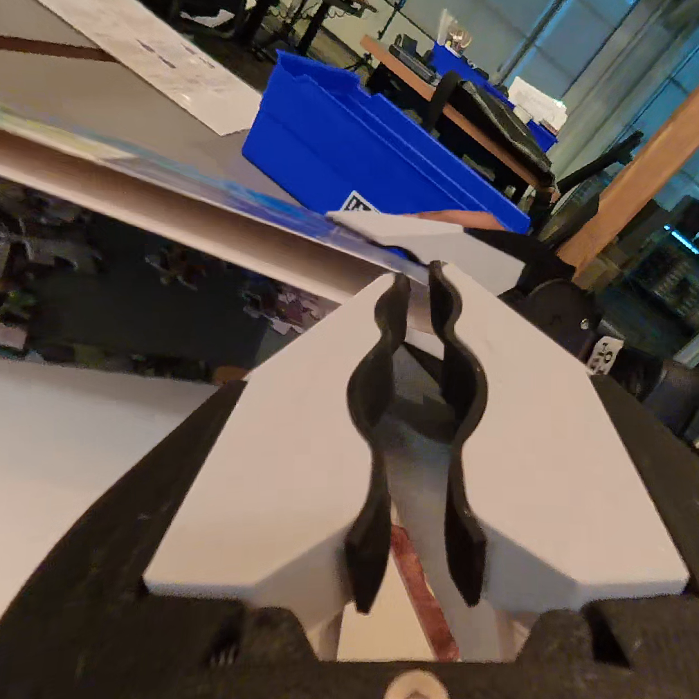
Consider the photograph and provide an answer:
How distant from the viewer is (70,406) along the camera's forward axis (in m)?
0.246

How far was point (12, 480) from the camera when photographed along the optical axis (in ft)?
0.699

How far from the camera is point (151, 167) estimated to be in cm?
17.6

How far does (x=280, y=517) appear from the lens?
74 millimetres

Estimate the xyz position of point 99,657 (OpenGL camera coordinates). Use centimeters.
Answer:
(-2.5, -3.1, -6.3)

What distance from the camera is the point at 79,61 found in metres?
0.493

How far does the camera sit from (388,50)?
163.3 cm

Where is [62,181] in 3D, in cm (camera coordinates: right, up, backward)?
(-7.6, 4.7, -16.3)

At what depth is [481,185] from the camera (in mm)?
666

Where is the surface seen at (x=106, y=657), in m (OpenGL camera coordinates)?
(-0.024, -0.031, -0.063)

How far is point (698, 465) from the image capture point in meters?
0.074

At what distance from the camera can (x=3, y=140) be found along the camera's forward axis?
16.2cm
